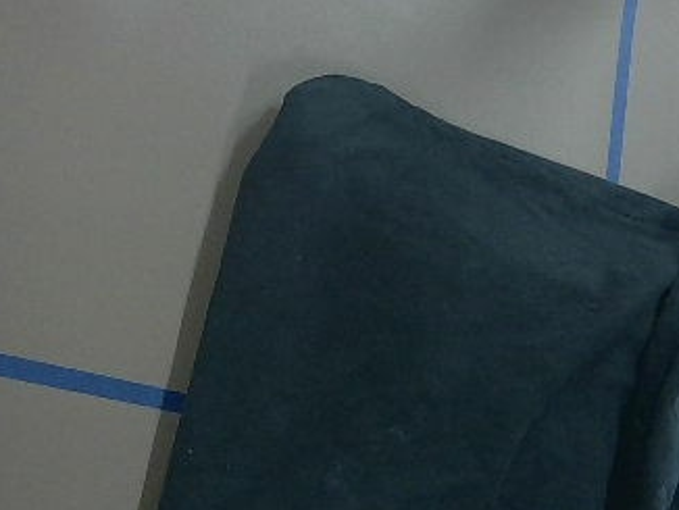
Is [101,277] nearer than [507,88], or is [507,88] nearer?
[101,277]

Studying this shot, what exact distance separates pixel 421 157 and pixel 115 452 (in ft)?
0.74

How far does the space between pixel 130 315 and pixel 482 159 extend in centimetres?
22.1

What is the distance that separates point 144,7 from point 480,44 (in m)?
0.20

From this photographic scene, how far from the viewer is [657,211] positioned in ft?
1.98

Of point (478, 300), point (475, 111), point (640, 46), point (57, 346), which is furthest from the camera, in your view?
point (640, 46)

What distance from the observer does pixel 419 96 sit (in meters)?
0.56

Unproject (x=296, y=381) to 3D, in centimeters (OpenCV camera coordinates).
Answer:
(-2.1, 6.3, 48.5)

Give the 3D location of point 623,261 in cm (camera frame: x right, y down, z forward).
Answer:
(17.0, 0.4, 58.0)

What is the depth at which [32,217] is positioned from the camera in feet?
1.48

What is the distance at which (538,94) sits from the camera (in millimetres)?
592

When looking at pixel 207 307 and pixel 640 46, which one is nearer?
pixel 207 307

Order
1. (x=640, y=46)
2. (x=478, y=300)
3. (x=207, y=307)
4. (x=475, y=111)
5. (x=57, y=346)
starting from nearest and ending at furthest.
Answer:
(x=57, y=346) < (x=207, y=307) < (x=478, y=300) < (x=475, y=111) < (x=640, y=46)

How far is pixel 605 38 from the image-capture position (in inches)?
24.45

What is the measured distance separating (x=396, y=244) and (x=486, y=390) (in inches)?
3.69

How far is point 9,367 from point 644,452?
0.35m

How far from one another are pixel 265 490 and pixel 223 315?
0.09m

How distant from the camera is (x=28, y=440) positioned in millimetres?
435

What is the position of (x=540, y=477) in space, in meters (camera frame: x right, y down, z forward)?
(0.110, 0.122, 0.534)

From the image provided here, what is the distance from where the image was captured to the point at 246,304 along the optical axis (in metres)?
0.48

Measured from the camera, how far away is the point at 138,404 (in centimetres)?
45.9

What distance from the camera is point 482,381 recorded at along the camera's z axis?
52.9cm

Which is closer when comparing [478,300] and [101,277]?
[101,277]
